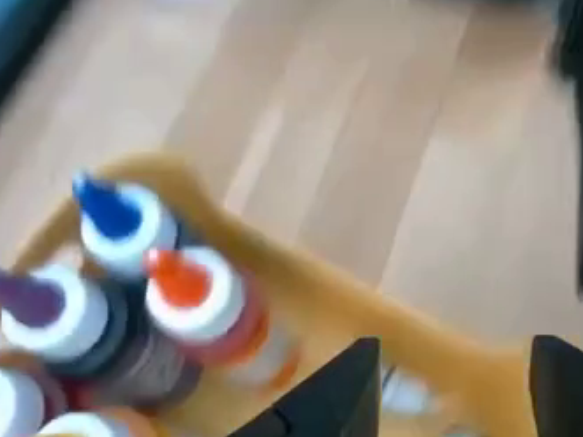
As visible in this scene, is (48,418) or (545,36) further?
(545,36)

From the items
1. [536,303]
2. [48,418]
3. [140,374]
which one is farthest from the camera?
[536,303]

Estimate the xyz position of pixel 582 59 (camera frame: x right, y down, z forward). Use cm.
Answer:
(7.9, -4.4, 14.7)

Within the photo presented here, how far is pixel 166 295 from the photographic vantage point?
0.18m

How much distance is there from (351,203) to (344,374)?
225 mm

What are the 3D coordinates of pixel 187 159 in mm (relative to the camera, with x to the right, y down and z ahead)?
(-56, -32, 334)

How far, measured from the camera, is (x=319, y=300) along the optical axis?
27.4 cm

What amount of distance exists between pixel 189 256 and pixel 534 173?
0.20 metres

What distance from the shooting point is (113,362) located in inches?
8.09

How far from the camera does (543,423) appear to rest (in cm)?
8.8

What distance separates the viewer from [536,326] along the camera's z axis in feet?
0.85

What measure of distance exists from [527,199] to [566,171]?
1.11 inches

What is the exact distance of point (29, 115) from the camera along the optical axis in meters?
0.37

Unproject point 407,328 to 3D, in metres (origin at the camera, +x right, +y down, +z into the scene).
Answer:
(0.052, 0.049, 0.247)

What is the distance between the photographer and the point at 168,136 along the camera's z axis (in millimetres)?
344

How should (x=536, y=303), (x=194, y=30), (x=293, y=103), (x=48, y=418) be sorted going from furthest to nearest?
1. (x=194, y=30)
2. (x=293, y=103)
3. (x=536, y=303)
4. (x=48, y=418)

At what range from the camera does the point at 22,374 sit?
0.641ft

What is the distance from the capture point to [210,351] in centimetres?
20.3

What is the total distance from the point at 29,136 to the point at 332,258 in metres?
0.19

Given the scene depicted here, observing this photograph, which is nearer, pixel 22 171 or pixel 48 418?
pixel 48 418

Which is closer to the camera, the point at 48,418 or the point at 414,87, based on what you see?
the point at 48,418

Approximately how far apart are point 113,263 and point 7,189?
6.96 inches

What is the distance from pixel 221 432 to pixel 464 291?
0.13 meters
